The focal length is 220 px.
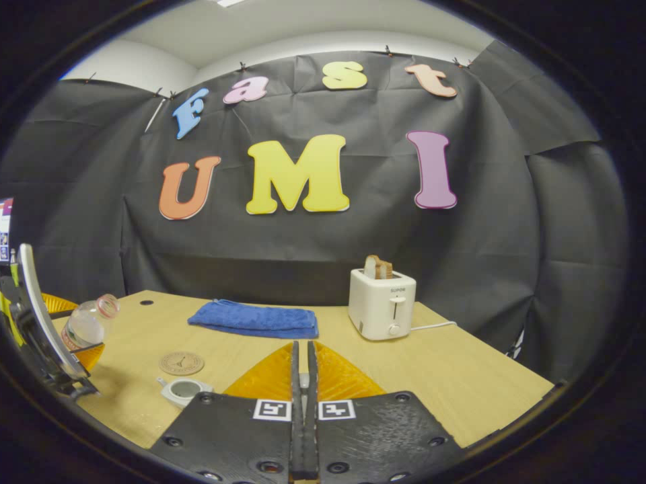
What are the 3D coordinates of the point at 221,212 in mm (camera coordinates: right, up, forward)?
(-361, 124, 706)

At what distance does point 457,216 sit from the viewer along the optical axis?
0.559 meters

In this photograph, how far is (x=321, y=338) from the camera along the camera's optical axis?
46.5 centimetres

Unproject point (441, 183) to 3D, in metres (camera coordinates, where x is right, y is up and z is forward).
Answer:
(0.358, 0.199, 0.554)

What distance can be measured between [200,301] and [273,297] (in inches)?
11.13

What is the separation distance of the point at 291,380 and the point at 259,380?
0.054 feet

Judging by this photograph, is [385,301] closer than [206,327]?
Yes

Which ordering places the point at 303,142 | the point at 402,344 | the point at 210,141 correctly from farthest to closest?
the point at 210,141, the point at 303,142, the point at 402,344

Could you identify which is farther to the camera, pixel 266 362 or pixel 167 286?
pixel 167 286

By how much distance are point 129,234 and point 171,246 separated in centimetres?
31.3

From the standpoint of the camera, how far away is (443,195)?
556 millimetres

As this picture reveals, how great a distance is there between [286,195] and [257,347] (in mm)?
512

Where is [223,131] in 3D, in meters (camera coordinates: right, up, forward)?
(-0.415, 0.548, 0.742)

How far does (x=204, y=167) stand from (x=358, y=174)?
0.612 m

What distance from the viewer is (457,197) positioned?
549mm

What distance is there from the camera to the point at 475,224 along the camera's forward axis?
21.39 inches

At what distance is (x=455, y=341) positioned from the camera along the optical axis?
0.377 meters

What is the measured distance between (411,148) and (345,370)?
694 millimetres

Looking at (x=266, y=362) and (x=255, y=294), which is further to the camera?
(x=255, y=294)

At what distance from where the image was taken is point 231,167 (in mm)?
722

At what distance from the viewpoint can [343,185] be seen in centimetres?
64.8

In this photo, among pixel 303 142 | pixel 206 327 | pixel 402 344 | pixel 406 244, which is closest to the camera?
pixel 402 344

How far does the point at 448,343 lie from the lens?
1.228 feet
